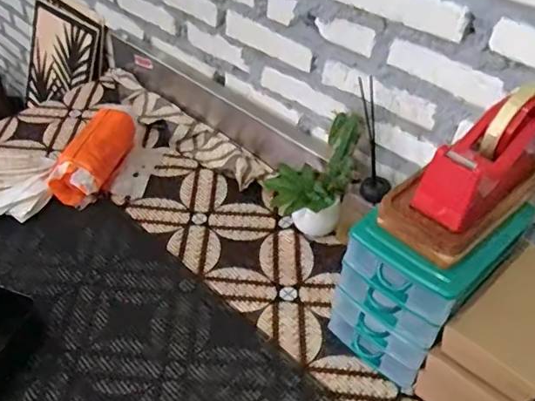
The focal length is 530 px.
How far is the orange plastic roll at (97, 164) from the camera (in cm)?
96.3
